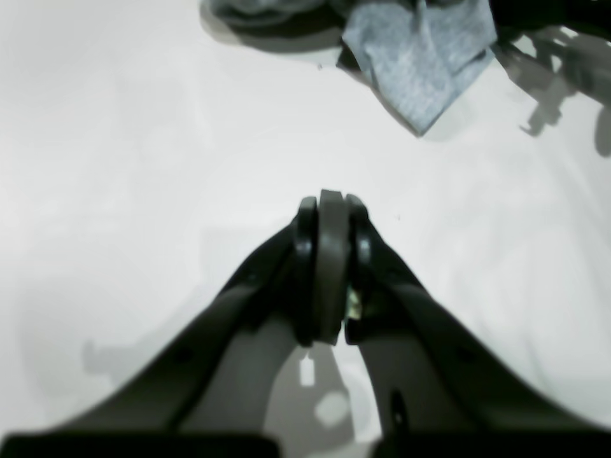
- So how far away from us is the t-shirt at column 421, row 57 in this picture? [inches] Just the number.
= 9.8
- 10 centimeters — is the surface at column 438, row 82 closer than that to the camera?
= no
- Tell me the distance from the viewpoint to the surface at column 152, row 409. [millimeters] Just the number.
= 52
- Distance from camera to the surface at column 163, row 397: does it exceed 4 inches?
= no
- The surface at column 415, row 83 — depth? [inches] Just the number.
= 9.7
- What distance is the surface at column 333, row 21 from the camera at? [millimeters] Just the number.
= 256
